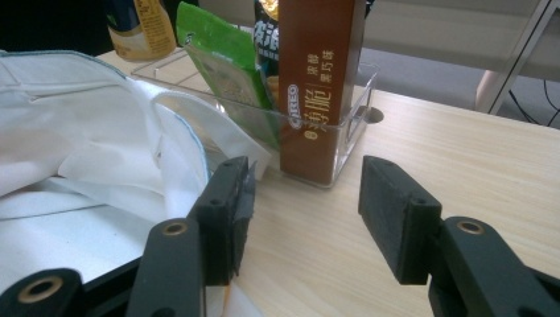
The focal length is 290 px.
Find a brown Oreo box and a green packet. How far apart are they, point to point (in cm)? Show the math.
Brown Oreo box: pixel (320, 23), depth ≈ 19.6 cm
Green packet: pixel (217, 44), depth ≈ 24.2 cm
Gap across the image ≈ 8.1 cm
Depth gap = 24.2 - 19.6 = 4.6 cm
Straight-line distance = sqrt(gap across the image^2 + depth gap^2) = sqrt(8.1^2 + 4.6^2) = 9.3 cm
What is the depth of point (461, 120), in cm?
38.8
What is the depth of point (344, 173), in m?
0.311
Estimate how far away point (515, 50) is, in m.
1.175
